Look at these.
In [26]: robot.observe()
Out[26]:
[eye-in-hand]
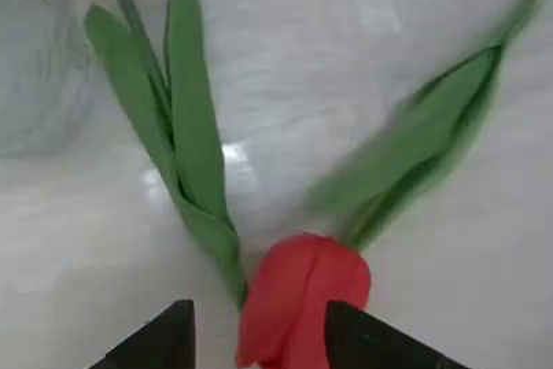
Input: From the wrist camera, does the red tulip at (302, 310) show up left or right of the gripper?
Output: right
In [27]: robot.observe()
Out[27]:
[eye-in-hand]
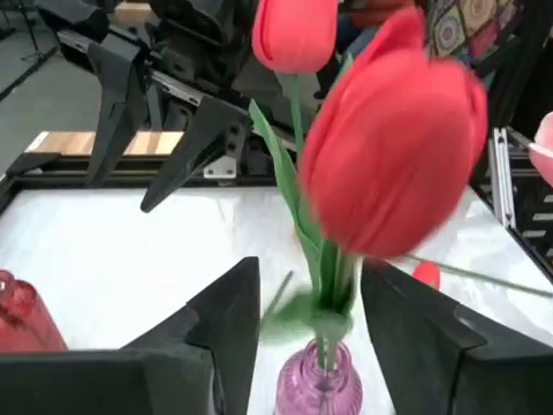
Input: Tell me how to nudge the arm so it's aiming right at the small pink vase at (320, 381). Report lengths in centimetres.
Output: right 1.8, then down 13.1
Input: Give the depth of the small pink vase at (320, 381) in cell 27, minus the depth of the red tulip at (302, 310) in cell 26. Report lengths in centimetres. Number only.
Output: 12.2
